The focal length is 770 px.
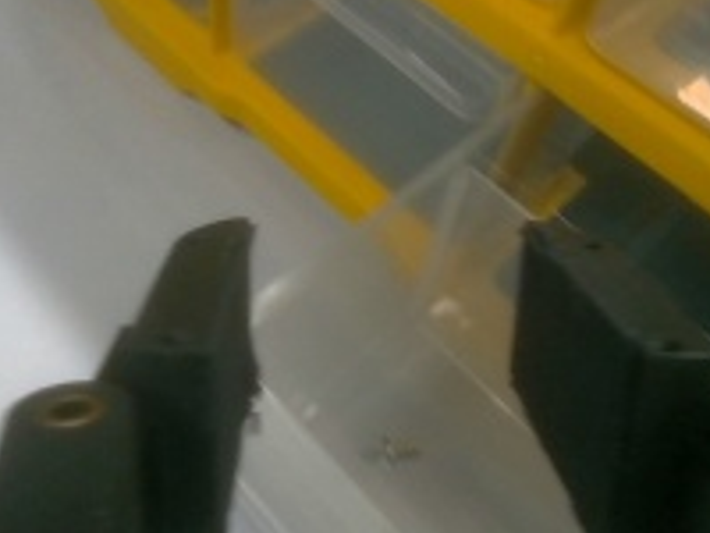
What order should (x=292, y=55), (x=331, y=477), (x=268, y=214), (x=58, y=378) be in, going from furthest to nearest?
(x=268, y=214) > (x=292, y=55) > (x=58, y=378) > (x=331, y=477)

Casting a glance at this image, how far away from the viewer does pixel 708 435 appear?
77 millimetres

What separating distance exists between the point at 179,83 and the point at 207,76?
0.075ft

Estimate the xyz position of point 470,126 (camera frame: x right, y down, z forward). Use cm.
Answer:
(3.1, -3.8, 20.9)

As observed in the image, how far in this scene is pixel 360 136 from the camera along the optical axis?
0.254 meters

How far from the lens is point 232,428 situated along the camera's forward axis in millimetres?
84

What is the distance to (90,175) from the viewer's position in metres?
0.275

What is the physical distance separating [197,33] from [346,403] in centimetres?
14.8

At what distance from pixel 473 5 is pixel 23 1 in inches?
8.95

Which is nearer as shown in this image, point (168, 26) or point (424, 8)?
point (424, 8)

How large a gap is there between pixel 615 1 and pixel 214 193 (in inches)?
6.42

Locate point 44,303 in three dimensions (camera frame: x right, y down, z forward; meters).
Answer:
(-0.101, 0.012, 0.247)

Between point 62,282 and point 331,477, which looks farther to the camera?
point 62,282

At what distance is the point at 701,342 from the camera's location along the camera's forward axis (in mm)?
76

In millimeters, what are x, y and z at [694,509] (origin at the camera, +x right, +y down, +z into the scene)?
(33, 24, 79)

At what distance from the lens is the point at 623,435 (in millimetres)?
78

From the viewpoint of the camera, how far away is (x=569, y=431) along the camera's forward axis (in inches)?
3.51

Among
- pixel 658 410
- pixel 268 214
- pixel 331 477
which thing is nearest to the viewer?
pixel 658 410

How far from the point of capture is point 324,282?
0.157m

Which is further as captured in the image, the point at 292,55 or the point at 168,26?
the point at 168,26

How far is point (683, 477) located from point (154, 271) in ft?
0.679

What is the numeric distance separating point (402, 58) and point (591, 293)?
0.123m

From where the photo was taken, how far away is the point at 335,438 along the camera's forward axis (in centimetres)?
23.7
